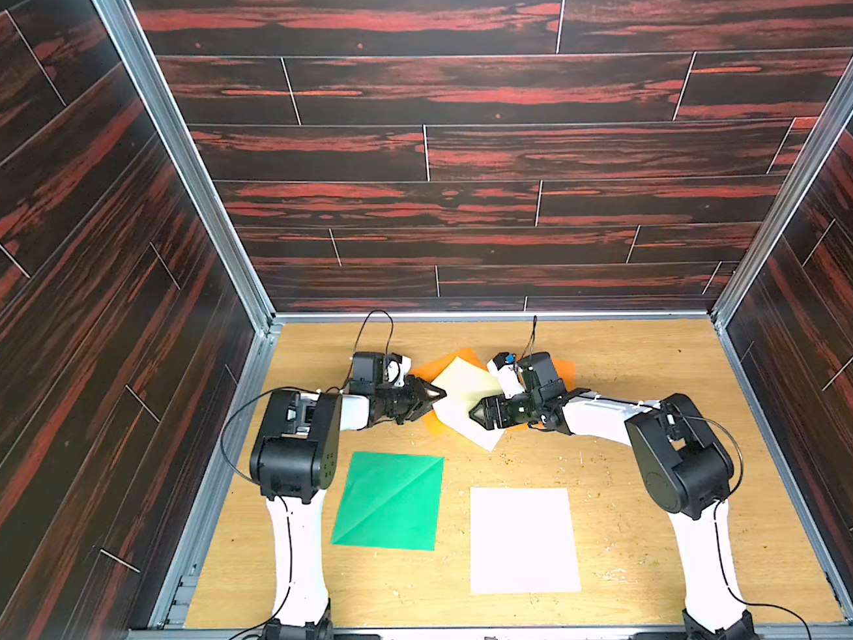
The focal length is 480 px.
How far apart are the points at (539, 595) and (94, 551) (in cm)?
69.8
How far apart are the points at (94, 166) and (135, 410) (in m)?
0.384
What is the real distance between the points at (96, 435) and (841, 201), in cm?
130.2
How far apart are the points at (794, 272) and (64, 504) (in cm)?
132.2
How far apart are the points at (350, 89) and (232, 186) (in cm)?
33.8
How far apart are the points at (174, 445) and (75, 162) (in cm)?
49.6
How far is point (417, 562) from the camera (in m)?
0.856
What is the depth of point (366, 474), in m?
0.961
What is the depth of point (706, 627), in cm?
64.6
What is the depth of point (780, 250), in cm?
104.4
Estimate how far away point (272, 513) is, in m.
0.607
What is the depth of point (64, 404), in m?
0.658
